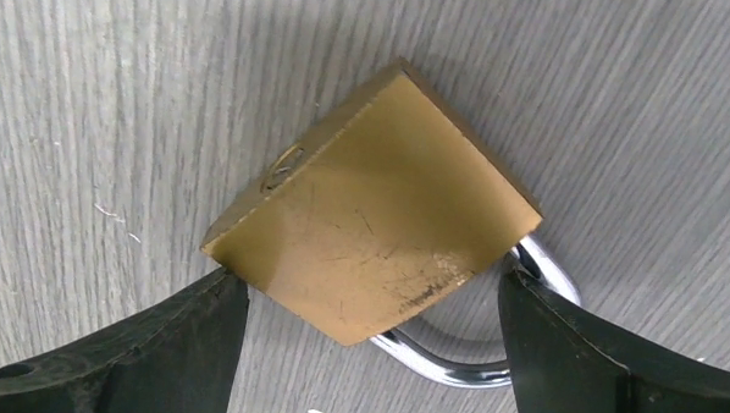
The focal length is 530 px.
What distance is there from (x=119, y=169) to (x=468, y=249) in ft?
0.289

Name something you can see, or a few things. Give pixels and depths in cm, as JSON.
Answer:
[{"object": "brass padlock", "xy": [376, 232], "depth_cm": 11.6}, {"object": "steel shackle", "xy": [448, 367], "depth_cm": 16.7}]

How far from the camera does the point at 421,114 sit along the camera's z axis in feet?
0.335

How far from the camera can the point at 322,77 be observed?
11.8 cm

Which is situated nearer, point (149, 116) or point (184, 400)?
point (184, 400)

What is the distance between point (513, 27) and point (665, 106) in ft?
0.136

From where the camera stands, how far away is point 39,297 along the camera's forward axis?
161mm

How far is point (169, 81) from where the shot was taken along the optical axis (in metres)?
0.120

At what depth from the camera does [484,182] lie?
0.358 feet

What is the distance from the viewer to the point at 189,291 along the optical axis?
0.391ft

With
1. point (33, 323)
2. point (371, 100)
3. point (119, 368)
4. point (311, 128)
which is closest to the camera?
point (119, 368)

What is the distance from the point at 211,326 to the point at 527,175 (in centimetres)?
8.3

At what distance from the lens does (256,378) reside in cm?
17.9

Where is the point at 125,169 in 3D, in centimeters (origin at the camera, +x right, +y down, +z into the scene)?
(-6.0, -0.9, 13.3)

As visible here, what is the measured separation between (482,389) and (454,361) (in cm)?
1.8

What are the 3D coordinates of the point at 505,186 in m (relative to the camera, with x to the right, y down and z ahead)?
(0.030, -0.004, 0.110)

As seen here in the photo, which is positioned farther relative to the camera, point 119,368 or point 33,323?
point 33,323

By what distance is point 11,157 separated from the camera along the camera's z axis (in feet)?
0.435
